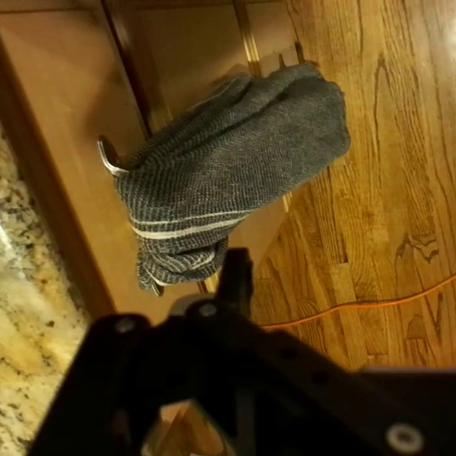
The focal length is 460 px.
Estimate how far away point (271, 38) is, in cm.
73.8
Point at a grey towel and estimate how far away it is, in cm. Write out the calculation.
Position in the image: (260, 137)
Opposite edges: (177, 119), (258, 207)
Size in pixels = √((258 − 177)² + (207 − 119)²) = 120 px
Actual size ≈ 10.8 cm
Distance = focal length × actual size / size in pixels = 460 × 10.8 / 120 = 41.4 cm
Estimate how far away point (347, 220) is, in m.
1.166
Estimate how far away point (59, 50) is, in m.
0.294
